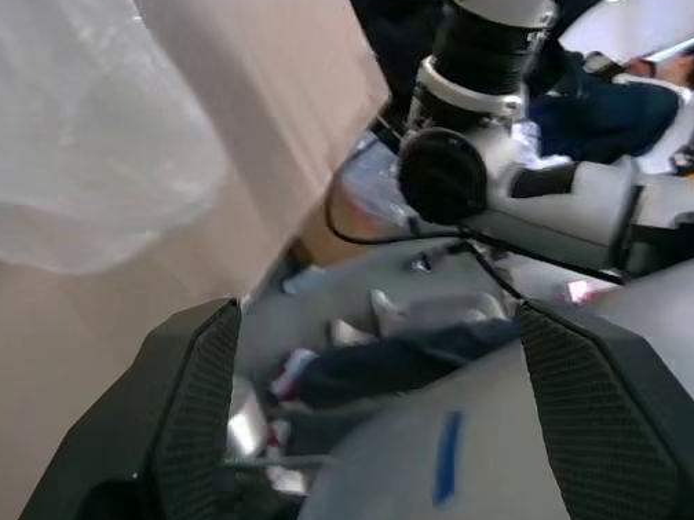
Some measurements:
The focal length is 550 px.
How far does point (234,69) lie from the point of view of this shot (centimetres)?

35.0

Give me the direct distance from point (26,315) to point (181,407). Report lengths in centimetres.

12.5

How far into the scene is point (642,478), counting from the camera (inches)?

2.6

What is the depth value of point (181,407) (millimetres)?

68

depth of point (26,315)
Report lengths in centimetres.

16.4

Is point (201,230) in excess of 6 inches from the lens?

yes

